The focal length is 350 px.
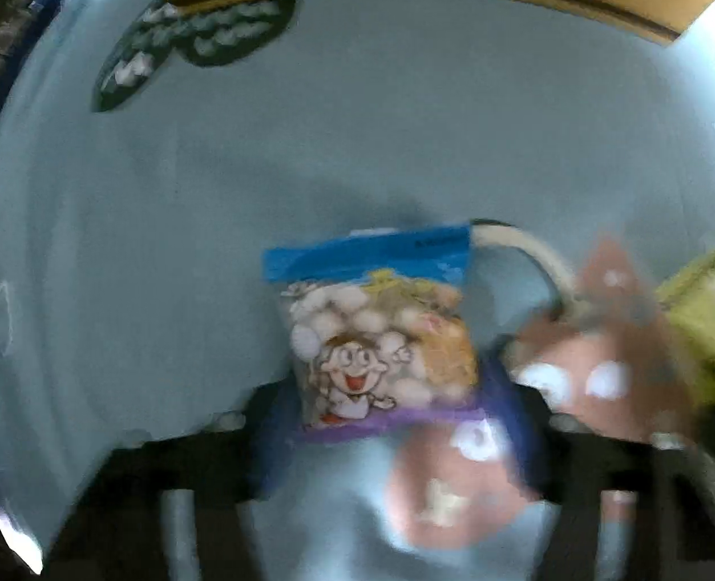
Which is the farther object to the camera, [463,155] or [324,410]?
[463,155]

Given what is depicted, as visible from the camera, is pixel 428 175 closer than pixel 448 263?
No

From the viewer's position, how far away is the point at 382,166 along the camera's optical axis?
0.127m

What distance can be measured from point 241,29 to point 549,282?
192 mm

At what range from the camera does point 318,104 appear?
13.3 cm

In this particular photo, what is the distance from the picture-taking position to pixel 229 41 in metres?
0.141

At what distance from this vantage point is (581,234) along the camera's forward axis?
0.383 ft

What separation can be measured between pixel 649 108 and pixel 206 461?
0.230m

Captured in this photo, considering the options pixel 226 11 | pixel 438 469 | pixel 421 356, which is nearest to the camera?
pixel 421 356

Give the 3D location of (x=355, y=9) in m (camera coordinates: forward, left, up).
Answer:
(0.136, 0.005, 0.140)

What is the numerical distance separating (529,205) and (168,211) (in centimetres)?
15.0

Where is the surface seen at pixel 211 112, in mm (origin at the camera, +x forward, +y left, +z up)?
(139, 70, 80)

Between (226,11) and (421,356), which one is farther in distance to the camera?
(226,11)

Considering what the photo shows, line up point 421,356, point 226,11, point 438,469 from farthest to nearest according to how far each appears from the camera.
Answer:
1. point 226,11
2. point 438,469
3. point 421,356

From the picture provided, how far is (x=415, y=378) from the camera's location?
9.3cm

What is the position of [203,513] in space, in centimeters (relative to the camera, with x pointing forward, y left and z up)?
(5.3, 3.0, -4.3)

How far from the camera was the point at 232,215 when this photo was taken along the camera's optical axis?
132 mm

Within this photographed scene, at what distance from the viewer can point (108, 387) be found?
5.25 inches

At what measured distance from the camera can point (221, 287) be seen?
5.14 inches

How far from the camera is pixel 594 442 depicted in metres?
0.063

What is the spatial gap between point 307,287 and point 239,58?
0.412ft

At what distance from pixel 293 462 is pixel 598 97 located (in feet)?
0.687

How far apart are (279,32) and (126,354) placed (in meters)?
0.169
